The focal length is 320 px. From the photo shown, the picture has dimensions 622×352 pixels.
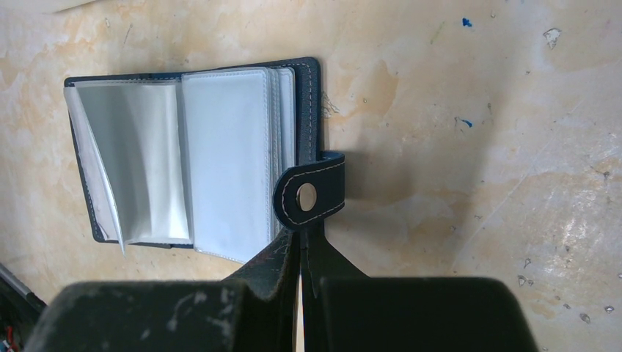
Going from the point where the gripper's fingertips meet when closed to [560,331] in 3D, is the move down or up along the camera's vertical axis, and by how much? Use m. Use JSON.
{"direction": "down", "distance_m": 0.034}

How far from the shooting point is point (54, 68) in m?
0.246

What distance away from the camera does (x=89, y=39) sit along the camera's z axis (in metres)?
0.217

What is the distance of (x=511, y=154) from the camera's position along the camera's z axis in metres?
0.109

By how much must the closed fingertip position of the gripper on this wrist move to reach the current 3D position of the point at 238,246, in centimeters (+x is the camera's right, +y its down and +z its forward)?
(-3.4, 1.5, 1.7)

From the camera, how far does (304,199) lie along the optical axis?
0.117m

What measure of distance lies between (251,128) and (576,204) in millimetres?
126

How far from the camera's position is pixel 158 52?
186 mm

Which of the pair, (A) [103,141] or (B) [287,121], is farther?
(A) [103,141]

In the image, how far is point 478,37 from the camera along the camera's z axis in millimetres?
108

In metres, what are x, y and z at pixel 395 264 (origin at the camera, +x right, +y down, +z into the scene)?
(0.037, 0.037, 0.137)

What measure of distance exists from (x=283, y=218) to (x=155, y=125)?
10.8cm

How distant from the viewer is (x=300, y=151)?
0.469 ft

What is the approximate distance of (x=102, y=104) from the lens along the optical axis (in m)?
0.162

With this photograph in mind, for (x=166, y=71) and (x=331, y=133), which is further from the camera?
(x=166, y=71)

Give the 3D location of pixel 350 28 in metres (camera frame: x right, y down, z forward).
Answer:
(0.016, -0.061, 0.128)

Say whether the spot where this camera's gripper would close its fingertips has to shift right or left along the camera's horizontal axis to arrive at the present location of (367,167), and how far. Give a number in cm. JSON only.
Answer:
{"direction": "right", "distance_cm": 2.8}

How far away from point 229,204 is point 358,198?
0.066 m

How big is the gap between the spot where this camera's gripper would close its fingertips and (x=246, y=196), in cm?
3.1

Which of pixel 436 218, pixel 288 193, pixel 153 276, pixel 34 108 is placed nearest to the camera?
pixel 288 193

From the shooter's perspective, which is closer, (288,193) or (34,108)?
(288,193)

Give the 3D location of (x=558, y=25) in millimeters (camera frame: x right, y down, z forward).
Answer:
(77, -47, 97)

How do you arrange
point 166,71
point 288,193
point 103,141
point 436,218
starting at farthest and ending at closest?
point 166,71 → point 103,141 → point 436,218 → point 288,193

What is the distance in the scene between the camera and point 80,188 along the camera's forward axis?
260 millimetres

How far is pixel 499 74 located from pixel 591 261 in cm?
6.9

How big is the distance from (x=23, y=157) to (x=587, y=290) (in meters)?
0.426

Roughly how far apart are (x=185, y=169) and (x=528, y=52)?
16.0 cm
